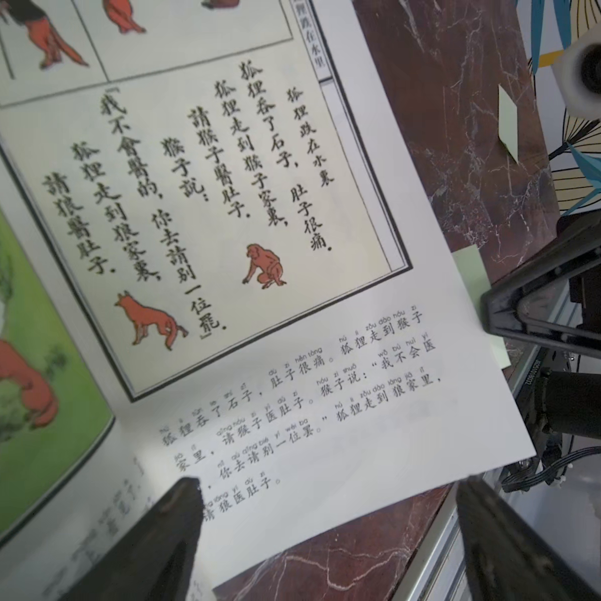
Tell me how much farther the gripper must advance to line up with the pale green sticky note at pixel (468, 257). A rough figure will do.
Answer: about 3 in
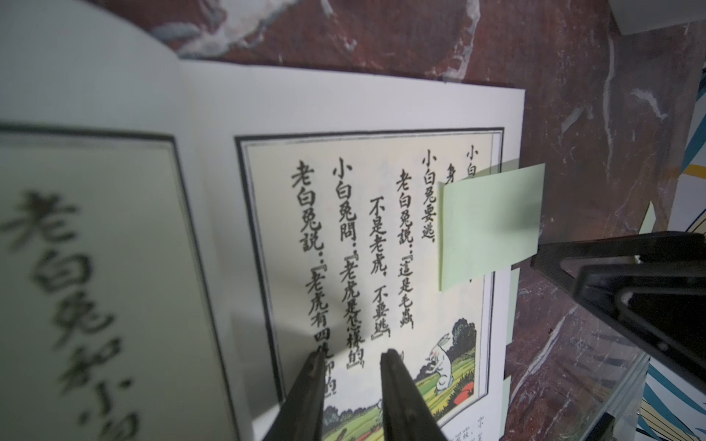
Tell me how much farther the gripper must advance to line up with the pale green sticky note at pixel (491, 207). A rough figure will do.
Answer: about 2 in
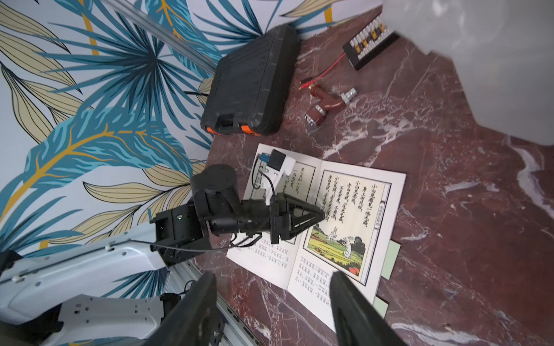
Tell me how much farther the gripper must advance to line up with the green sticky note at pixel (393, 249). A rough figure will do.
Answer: about 6 in
